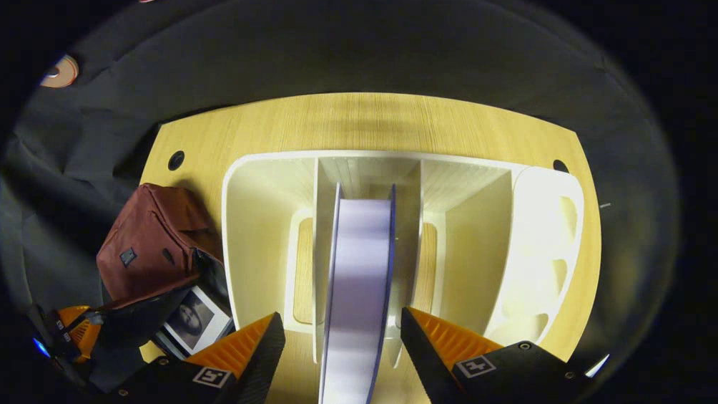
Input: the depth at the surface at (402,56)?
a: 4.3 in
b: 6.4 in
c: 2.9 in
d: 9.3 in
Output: d
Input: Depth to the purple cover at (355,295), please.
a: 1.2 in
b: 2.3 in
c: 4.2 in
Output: c
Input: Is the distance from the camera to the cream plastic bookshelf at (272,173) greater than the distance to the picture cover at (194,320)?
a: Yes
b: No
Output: b
